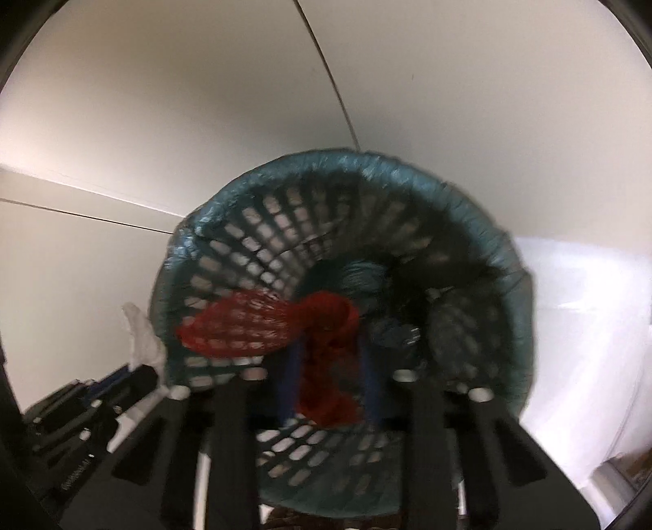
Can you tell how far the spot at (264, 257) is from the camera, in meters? 0.251
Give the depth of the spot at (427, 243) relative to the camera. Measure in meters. 0.165
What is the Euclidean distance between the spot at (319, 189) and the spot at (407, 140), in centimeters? 8.1
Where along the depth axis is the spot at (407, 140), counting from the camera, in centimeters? 17.2
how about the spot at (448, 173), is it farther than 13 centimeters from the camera Yes
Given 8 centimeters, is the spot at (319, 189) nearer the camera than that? No
